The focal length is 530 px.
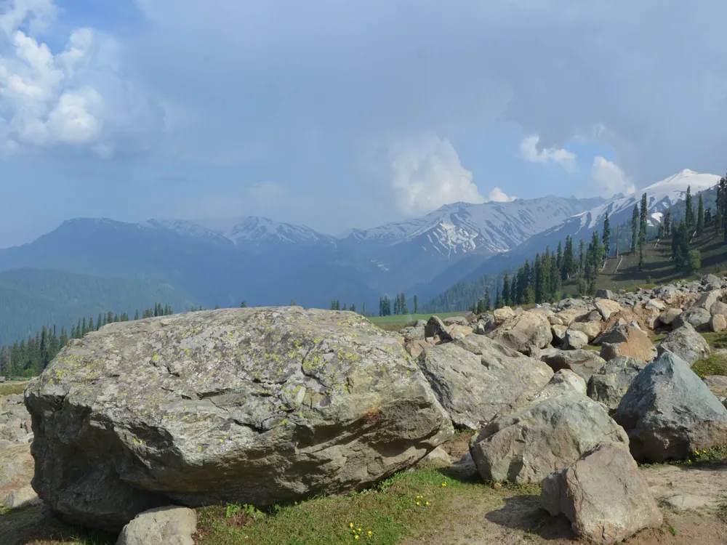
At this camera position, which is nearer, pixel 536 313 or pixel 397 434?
pixel 397 434

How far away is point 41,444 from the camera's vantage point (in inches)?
587

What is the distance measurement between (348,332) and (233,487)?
488 cm

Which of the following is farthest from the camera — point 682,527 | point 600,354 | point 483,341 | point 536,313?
point 536,313

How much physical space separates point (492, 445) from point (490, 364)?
841 cm

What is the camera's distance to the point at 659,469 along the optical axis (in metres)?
15.1

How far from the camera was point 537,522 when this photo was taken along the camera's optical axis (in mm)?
12180

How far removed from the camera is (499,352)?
24.7m

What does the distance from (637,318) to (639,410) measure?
112 feet

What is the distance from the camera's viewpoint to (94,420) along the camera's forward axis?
42.1 ft

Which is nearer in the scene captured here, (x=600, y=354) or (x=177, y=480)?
(x=177, y=480)

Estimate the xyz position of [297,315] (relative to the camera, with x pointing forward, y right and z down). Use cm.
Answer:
(1512, -189, 122)

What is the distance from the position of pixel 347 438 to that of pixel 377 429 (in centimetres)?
80

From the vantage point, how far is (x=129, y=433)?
12508 mm

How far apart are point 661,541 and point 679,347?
21.5 m

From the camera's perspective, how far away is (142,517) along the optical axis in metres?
12.8

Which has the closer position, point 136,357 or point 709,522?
point 709,522

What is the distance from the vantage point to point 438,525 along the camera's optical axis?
12625 mm

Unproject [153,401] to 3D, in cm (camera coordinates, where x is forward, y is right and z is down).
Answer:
(1277, -510, 313)

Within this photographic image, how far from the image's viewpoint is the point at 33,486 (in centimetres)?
1505

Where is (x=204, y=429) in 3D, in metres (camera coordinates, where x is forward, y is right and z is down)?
(12.36, -3.72, 3.69)

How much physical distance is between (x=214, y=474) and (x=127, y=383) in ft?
10.6

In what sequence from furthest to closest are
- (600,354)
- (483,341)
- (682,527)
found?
1. (600,354)
2. (483,341)
3. (682,527)
